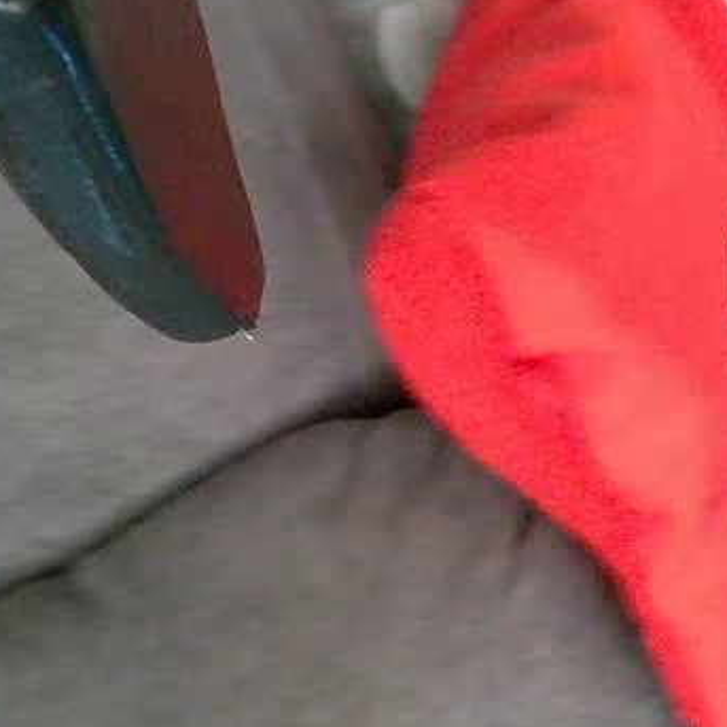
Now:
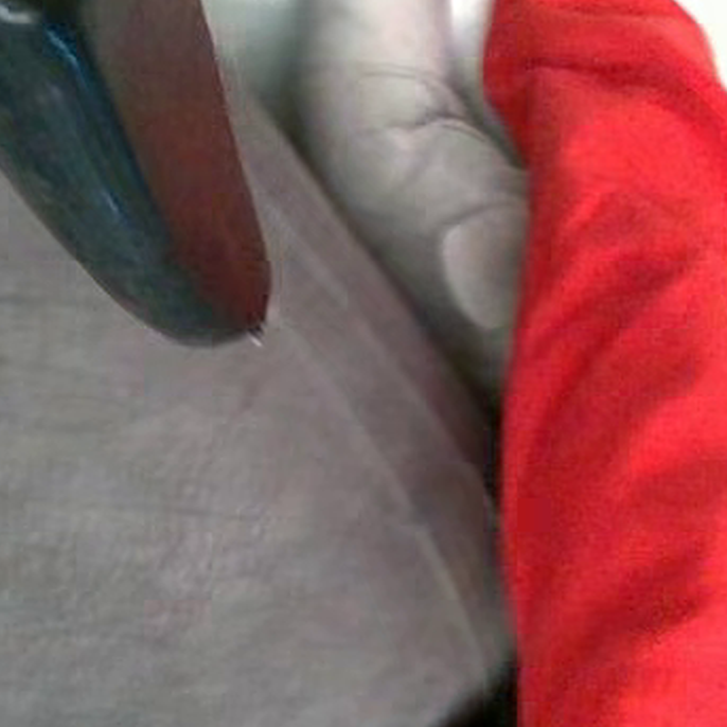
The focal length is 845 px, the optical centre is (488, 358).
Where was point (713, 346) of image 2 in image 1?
[612, 45]
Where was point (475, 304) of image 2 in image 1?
[404, 75]
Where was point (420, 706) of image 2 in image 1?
[299, 371]
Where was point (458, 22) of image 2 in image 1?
out of view
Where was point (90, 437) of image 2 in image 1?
out of view
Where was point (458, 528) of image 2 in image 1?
[355, 211]
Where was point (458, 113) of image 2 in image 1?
out of view
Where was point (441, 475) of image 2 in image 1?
[344, 159]
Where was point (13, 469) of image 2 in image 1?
out of view
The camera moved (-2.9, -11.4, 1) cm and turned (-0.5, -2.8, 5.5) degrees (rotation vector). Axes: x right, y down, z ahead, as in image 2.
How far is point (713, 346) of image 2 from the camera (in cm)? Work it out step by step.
In image 1: (612, 45)
Lens distortion: small
With the camera's turn undone = (612, 45) rotated by (0.5, 2.8, -5.5) degrees = (624, 22)
Disparity in y = 22 - 346 = -324 px
Pixels from centre = 22 - 358 = -336 px
Depth = (focal length * move down - pixels from centre * move ahead) / disparity = (845 * (-11.4) - (-336) * 1) / (-324) = (-9633 - (-336)) / (-324) = -9297 / (-324) = 28.7 cm
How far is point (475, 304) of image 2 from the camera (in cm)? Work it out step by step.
In image 1: (404, 75)
Lens distortion: small
With the camera's turn undone = (404, 75) rotated by (0.5, 2.8, -5.5) degrees = (418, 75)
Disparity in y = 75 - 304 = -229 px
Pixels from centre = 75 - 358 = -283 px
Depth = (focal length * move down - pixels from centre * move ahead) / disparity = (845 * (-11.4) - (-283) * 1) / (-229) = (-9633 - (-283)) / (-229) = -9350 / (-229) = 40.8 cm
